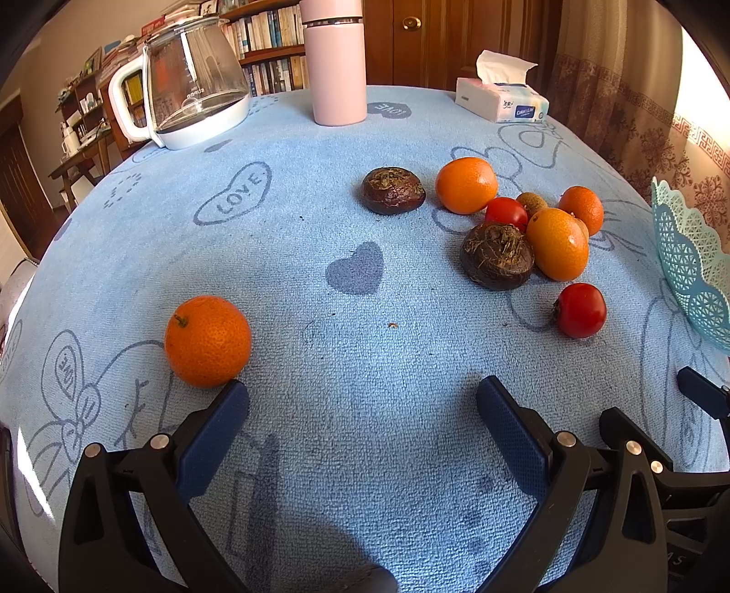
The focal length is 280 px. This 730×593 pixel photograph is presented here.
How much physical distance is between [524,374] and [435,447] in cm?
5.3

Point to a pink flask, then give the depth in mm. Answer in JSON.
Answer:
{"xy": [335, 63], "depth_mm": 210}

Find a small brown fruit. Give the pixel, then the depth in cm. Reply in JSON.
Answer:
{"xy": [531, 203], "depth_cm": 15.0}

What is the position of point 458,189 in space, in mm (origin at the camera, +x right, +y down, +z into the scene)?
(59, -69, 156)

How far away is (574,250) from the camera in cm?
11.9

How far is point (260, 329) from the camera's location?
12.6 centimetres

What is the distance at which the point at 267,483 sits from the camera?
85mm

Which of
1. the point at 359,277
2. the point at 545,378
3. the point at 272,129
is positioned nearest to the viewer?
the point at 545,378

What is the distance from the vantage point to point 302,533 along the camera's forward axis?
0.241 feet

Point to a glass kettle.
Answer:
(191,82)

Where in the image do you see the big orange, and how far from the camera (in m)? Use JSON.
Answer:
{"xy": [557, 243], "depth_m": 0.121}

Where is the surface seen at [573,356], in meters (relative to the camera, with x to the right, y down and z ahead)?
(0.108, 0.029, 0.112)

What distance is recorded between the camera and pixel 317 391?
0.109 meters

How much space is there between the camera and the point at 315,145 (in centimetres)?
23.4

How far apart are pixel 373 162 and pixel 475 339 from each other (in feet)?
0.539

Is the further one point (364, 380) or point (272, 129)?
point (272, 129)

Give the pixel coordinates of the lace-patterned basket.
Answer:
(693, 269)

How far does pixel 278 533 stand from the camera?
0.238 feet

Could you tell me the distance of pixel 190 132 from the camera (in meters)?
0.262

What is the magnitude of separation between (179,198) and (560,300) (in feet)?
0.936

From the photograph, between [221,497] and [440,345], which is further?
[440,345]

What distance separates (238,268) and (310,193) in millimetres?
78
